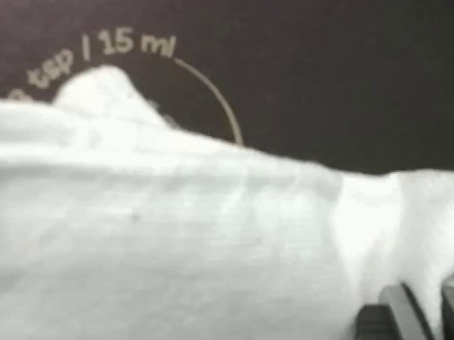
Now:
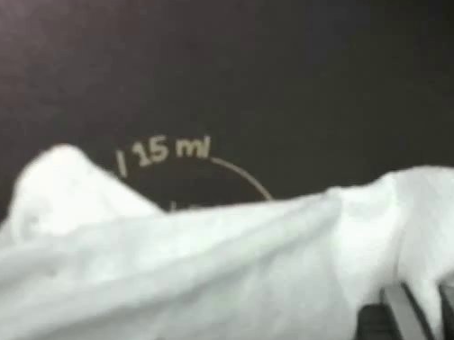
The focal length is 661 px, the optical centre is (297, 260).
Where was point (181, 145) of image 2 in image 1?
[146, 40]
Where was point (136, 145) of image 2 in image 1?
[103, 32]
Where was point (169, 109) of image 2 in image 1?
[142, 5]
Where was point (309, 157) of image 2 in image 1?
[273, 78]
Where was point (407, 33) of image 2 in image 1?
out of view
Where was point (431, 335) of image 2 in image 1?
on the gripper
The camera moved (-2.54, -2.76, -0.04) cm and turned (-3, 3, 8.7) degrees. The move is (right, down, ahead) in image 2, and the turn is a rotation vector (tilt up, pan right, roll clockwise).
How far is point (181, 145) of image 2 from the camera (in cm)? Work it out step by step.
In image 1: (146, 40)
Lens distortion: small
Corrected for the turn = (146, 40) rotated by (3, -3, -8.7) degrees = (71, 26)
Shift in y = 26 - 145 = -119 px
Pixels from centre = 26 - 260 = -234 px
Depth = (focal length * move down - pixels from centre * move ahead) / shift = (661 * (-2.76) - (-234) * (-0.04)) / (-119) = (-1824.36 - 9.36) / (-119) = -1833.72 / (-119) = 15.4 cm
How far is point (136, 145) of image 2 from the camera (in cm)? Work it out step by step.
In image 1: (103, 32)
Lens distortion: small
Corrected for the turn = (103, 32) rotated by (3, -3, -8.7) degrees = (24, 24)
Shift in y = 24 - 145 = -121 px
Pixels from centre = 24 - 260 = -236 px
Depth = (focal length * move down - pixels from centre * move ahead) / shift = (661 * (-2.76) - (-236) * (-0.04)) / (-121) = (-1824.36 - 9.44) / (-121) = -1833.8 / (-121) = 15.2 cm
